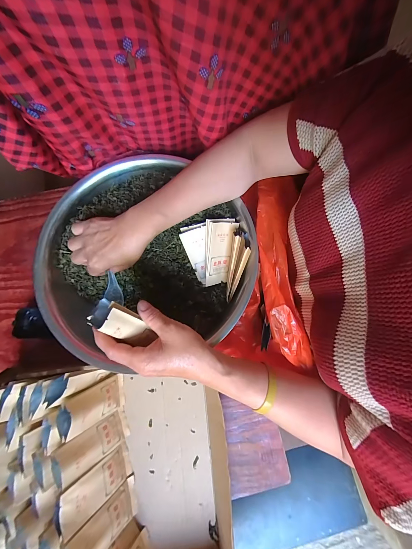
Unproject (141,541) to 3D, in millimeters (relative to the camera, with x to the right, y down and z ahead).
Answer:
(-93, 394, 399)

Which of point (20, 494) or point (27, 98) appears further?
point (20, 494)

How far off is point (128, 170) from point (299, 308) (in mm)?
361

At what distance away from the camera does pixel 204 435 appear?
16.62 inches

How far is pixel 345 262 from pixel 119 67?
0.34m

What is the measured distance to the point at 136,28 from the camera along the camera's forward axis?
8.73 inches

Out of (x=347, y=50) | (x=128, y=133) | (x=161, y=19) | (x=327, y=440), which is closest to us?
(x=161, y=19)

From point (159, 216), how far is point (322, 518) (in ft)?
3.65

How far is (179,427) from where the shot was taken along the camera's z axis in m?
0.43

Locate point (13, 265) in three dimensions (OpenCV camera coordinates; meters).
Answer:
(-0.370, -0.023, 0.482)

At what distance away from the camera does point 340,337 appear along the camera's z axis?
9.72 inches

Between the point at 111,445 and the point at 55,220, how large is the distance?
0.36 meters

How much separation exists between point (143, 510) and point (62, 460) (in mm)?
169

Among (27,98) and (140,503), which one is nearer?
(27,98)

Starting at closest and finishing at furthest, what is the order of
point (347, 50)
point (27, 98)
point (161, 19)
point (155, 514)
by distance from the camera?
1. point (161, 19)
2. point (347, 50)
3. point (27, 98)
4. point (155, 514)

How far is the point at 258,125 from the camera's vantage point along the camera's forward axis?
30.4cm

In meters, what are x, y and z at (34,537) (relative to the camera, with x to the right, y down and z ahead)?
(-0.209, 0.321, 0.339)

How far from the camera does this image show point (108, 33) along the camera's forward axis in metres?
0.22

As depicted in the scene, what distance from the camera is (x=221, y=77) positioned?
0.26 meters

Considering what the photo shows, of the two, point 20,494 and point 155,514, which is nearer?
point 20,494

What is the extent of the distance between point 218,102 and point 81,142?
21.3 cm

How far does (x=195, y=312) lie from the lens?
0.40 metres

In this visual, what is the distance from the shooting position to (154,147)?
0.41m
